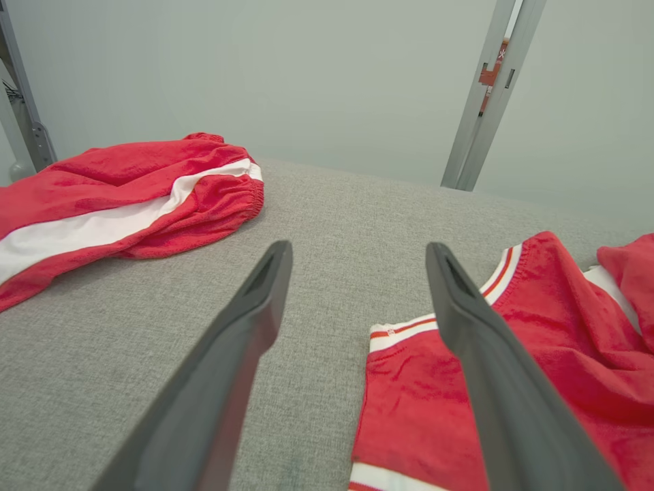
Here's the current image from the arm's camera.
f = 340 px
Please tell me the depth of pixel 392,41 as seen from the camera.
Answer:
23.4 inches.
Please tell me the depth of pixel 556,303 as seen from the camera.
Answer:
9.3 inches.
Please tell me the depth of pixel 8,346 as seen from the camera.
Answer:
7.9 inches.
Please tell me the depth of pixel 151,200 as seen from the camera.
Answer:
11.3 inches.
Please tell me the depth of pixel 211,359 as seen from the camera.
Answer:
2.7 inches.
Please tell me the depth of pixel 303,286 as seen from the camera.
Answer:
9.9 inches.
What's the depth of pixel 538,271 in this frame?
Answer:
9.9 inches.
